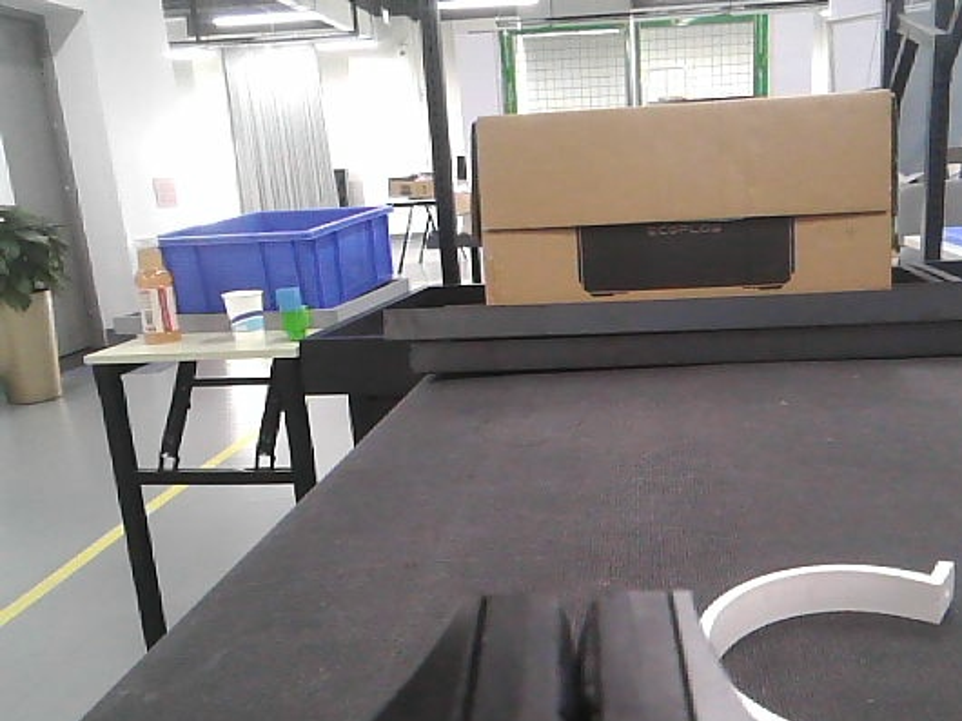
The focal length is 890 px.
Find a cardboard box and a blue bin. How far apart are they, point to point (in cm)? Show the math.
Cardboard box: at (723, 198), depth ≈ 99.1 cm
Blue bin: at (333, 253), depth ≈ 167.4 cm
Gap across the image ≈ 60.4 cm
Depth gap = 167.4 − 99.1 = 68.3 cm
Distance = √(gap across the image² + depth gap²) = √(60.4² + 68.3²) = 91.2 cm
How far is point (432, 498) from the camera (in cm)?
67.6
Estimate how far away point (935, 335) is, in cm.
98.2
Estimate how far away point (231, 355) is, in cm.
152.9
